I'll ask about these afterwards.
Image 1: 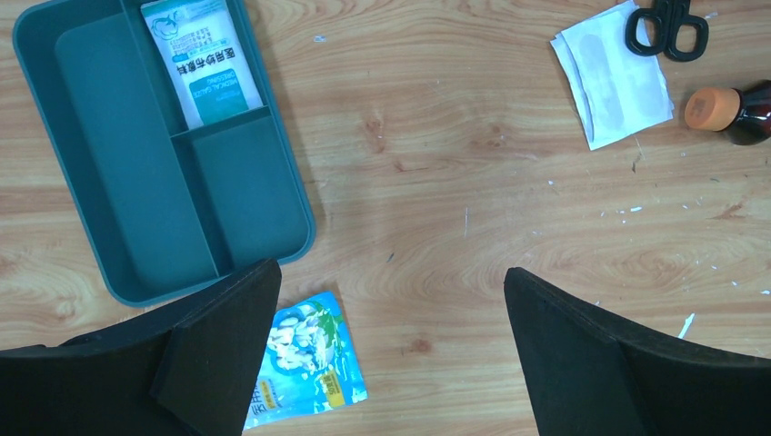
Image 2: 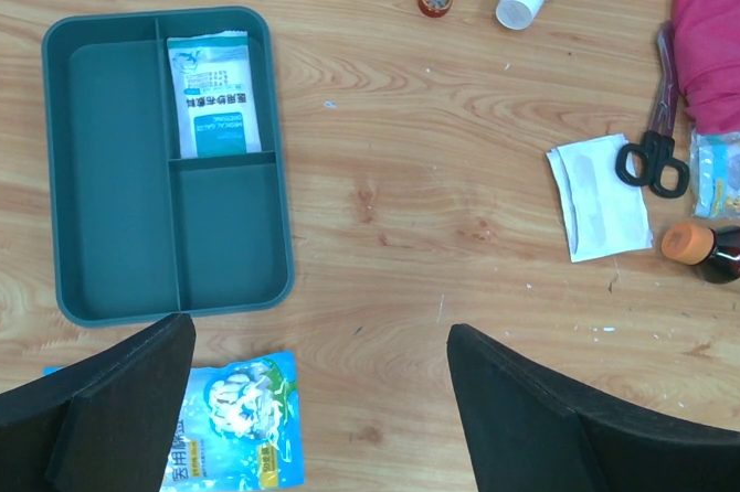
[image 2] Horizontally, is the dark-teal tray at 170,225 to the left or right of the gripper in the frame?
left
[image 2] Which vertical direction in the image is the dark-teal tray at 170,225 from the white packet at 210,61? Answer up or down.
down
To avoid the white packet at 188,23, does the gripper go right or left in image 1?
right
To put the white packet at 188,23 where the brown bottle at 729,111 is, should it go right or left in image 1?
right
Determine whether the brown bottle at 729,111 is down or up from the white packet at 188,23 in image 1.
down
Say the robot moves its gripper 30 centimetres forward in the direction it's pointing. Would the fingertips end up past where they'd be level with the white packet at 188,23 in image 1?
Yes.
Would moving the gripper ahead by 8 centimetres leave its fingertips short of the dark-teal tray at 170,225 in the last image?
Yes.
